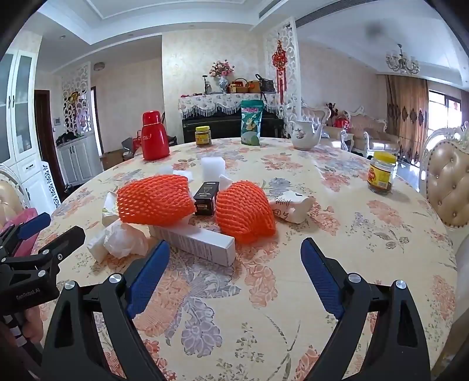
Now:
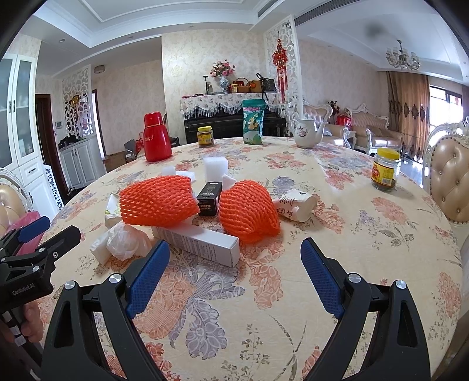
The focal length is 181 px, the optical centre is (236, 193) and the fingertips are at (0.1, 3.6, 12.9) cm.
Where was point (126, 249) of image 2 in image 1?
[123, 247]
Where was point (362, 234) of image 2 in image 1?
[357, 237]
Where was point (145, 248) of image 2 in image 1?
[141, 247]
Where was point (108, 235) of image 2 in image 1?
[105, 233]
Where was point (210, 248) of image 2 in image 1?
[207, 247]
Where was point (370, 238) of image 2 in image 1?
[365, 240]
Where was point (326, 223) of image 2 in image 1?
[321, 225]
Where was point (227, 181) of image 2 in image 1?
[224, 181]
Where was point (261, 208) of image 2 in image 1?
[257, 209]
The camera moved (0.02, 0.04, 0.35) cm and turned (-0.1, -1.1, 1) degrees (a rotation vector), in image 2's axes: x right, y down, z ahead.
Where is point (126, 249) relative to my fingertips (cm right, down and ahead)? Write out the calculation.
In image 1: (123, 247)
Lens distortion: too large to triangulate
Depth by eye ≈ 21.5 cm
Right of the camera ≈ -15.6 cm
Down from the camera ≈ 7.9 cm
From the fingertips = (right, down, depth) − fingertips = (-15.6, 7.9, 21.5) − (0.1, 3.6, 12.9) = (-15.7, 4.3, 8.6) cm
If I closed now, would that point be between the fingertips? no
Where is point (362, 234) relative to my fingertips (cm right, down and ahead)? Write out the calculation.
In image 1: (357, 237)
Lens distortion: too large to triangulate
Depth by eye ≈ 25.1 cm
Right of the camera ≈ 21.8 cm
Down from the camera ≈ 7.1 cm
From the fingertips = (right, down, depth) − fingertips = (21.8, 7.1, 25.1) − (0.1, 3.6, 12.9) = (21.7, 3.5, 12.2) cm
If I closed now, would that point be between the fingertips? no
